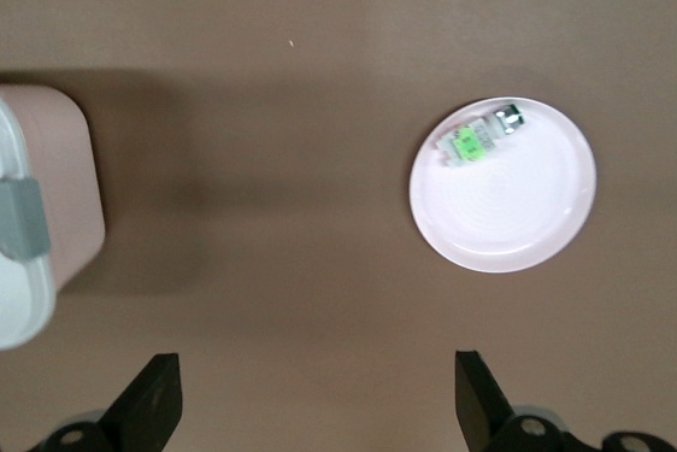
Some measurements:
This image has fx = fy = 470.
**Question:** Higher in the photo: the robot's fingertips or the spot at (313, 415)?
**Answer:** The robot's fingertips.

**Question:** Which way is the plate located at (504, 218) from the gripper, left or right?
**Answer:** Right.

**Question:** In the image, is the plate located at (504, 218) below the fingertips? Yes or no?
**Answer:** No.

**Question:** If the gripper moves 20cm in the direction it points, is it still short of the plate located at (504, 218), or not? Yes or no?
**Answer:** Yes.

